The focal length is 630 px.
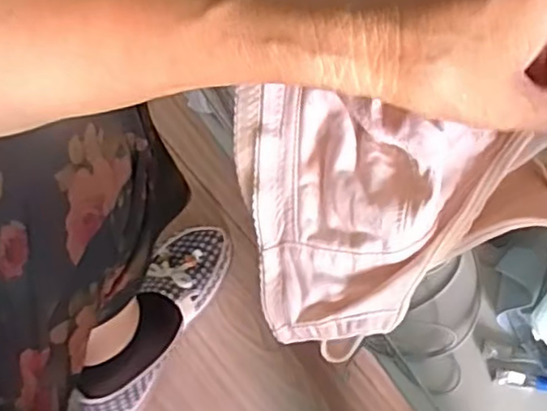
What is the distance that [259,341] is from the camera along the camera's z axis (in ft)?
2.493

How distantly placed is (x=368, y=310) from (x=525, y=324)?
0.220 metres

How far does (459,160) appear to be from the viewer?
0.310m

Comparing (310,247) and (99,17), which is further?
(310,247)

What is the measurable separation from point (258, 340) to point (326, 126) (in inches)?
18.84

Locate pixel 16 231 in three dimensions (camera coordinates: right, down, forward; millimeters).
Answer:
(-133, 15, 365)

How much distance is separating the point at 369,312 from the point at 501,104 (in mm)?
112

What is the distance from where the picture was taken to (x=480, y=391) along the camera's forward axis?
0.449 metres

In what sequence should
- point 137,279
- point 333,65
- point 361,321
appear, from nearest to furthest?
point 333,65, point 361,321, point 137,279

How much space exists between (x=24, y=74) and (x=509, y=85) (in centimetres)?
20.3

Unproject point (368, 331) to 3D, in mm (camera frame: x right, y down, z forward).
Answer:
(46, 60, 295)

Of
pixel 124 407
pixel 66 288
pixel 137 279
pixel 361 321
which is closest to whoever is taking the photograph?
pixel 361 321

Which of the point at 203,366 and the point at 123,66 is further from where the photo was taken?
the point at 203,366

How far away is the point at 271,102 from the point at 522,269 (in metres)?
0.235

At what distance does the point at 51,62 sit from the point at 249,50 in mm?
83

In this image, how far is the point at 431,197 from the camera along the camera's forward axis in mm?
289

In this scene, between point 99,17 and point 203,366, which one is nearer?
point 99,17

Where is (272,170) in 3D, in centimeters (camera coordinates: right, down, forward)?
(0.2, -1.7, 32.9)

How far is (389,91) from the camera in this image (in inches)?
10.48

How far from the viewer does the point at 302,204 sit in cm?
32.0

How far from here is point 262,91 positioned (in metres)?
0.341

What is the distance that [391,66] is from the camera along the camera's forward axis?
25.8 centimetres

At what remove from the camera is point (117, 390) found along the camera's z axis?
2.183 ft
